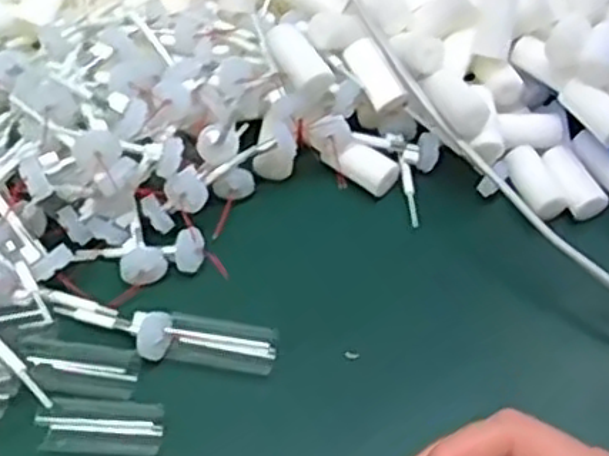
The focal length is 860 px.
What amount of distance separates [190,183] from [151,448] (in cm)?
12.6

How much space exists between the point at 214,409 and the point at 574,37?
0.866 ft

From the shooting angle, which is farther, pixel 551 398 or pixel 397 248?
pixel 397 248

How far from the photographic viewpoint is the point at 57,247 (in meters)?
0.422

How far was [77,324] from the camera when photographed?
41.5 cm

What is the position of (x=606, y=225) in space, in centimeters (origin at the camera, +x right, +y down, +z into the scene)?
(16.4, -0.1, 45.3)

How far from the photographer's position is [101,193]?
0.418 meters

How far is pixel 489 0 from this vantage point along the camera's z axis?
1.526ft

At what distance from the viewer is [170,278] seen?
1.418 ft

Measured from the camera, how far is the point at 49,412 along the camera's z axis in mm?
371

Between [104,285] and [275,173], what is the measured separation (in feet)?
0.348

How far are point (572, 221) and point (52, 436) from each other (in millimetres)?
275

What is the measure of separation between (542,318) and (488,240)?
0.167 feet

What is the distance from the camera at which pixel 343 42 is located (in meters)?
0.466

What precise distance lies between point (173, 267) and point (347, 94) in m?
0.129

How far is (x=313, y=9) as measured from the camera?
479 millimetres

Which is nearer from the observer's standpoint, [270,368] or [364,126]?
[270,368]

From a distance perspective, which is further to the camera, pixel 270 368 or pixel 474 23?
pixel 474 23

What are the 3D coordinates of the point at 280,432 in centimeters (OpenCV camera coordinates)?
(-0.9, 9.0, 39.2)

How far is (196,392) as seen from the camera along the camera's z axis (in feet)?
1.291

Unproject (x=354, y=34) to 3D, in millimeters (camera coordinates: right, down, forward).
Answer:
(28, -106, 464)
